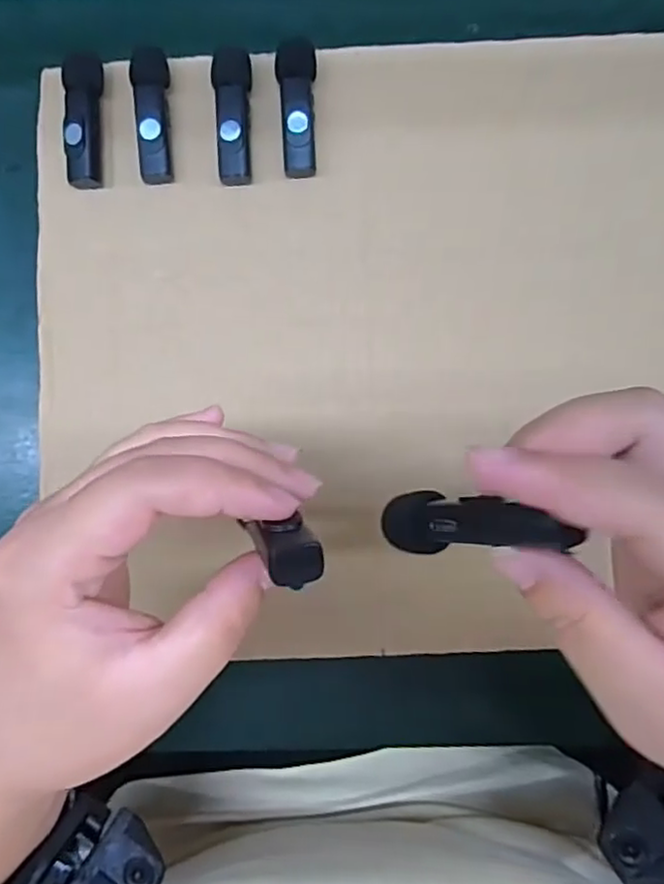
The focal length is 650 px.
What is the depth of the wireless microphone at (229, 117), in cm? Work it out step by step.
Opposite edges: (231, 48), (231, 186)
Physical span parallel to the image plane ≈ 6.7 cm
Span in pixels = 186 - 48 = 138 px
Depth = focal length · physical span / span in pixels = 650 · 6.7 / 138 = 31.6 cm
